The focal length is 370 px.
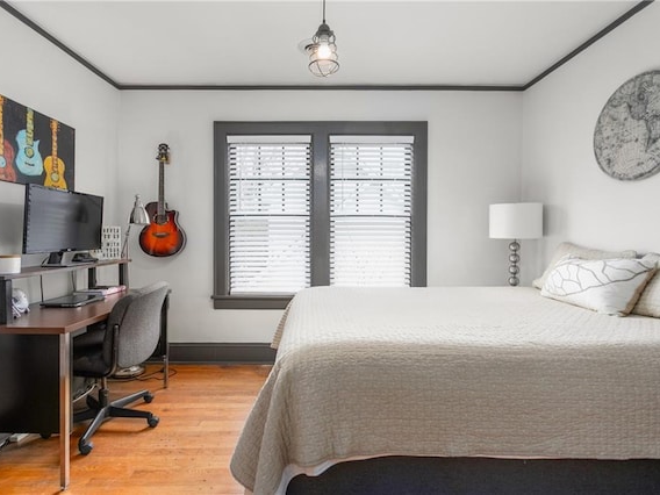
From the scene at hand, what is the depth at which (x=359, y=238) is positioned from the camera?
11.3 ft

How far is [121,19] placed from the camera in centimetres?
229

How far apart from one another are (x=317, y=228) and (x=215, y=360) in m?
1.55

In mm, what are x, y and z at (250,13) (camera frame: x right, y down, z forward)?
(-490, -1438, 2253)

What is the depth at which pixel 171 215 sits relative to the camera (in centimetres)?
326

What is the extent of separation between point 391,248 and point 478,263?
812 millimetres

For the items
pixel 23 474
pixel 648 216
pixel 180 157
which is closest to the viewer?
pixel 23 474

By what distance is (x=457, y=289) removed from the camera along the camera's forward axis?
2663 millimetres

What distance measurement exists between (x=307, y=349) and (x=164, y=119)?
2.94m

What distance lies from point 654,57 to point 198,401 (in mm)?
3558

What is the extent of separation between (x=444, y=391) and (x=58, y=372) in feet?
5.68

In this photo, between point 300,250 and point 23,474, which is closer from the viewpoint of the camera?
point 23,474

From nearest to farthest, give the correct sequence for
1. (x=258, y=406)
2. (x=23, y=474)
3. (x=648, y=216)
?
(x=258, y=406) → (x=23, y=474) → (x=648, y=216)

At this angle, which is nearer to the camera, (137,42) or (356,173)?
(137,42)

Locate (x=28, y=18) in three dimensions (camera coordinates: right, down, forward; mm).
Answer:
(-1910, -1453, 2278)

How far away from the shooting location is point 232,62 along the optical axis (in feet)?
9.47

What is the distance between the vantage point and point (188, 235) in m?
3.35

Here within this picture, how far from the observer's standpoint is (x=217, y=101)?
3.34 metres

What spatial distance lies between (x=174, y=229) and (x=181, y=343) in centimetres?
106

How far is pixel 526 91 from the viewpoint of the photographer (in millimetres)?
3385

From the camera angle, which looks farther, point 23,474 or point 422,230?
point 422,230

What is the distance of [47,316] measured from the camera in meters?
1.95

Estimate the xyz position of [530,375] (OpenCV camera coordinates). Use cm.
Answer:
(66, 43, 125)
